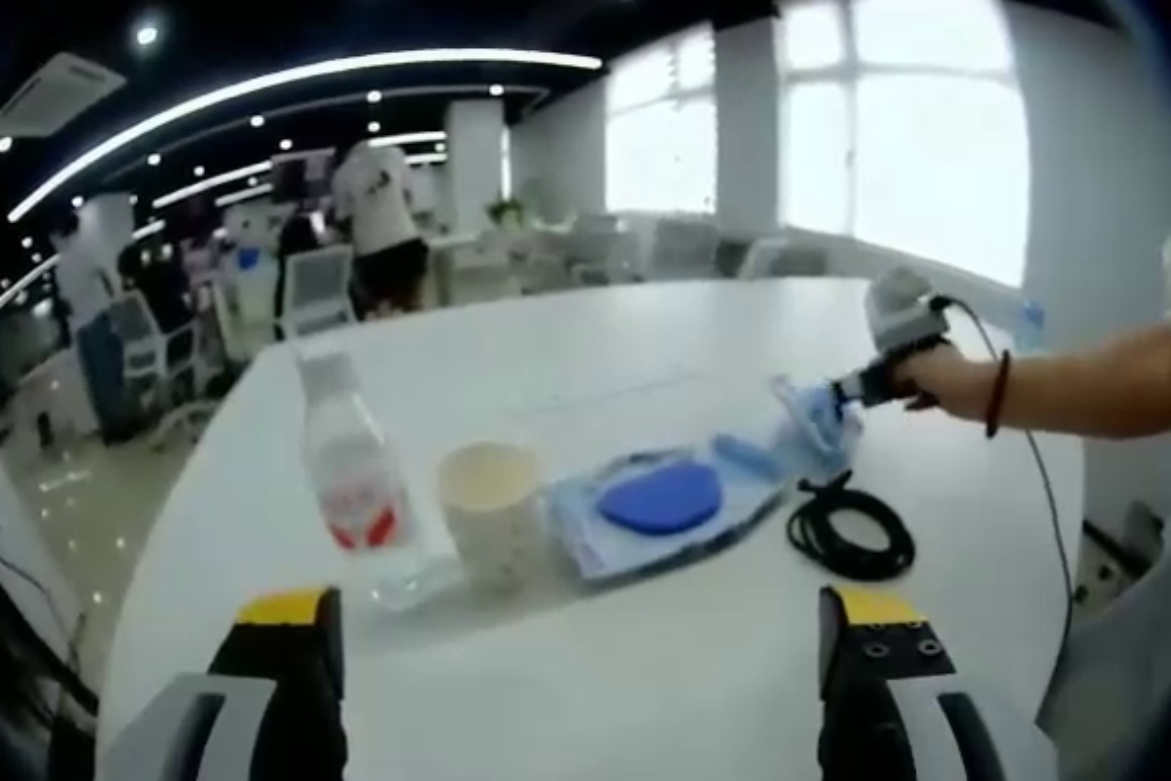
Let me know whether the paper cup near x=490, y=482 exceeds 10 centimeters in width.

no

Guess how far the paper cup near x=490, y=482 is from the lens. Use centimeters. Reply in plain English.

25.6 centimeters.

